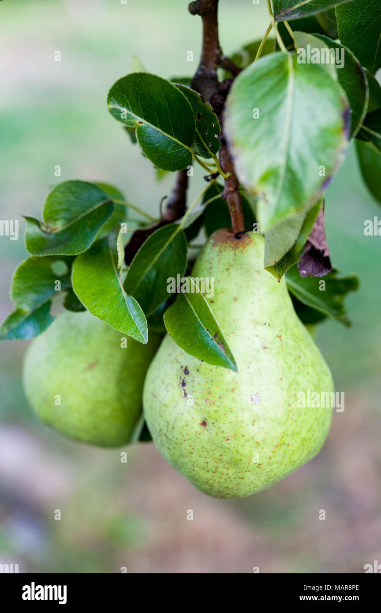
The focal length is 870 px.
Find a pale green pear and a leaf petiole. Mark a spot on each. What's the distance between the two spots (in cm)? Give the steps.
Pale green pear: pixel (248, 399), depth ≈ 36.1 cm
Leaf petiole: pixel (196, 202), depth ≈ 40.5 cm
Gap in the image plane ≈ 8.9 cm
Depth gap = 40.5 − 36.1 = 4.4 cm
Straight-line distance = √(gap in the image plane² + depth gap²) = √(8.9² + 4.4²) = 9.9 cm
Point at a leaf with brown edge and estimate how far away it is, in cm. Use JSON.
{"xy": [316, 252], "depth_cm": 36.8}
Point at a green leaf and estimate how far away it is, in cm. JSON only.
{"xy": [286, 133], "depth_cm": 28.2}
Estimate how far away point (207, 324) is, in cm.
35.3
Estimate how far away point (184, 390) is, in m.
0.37
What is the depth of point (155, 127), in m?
0.35
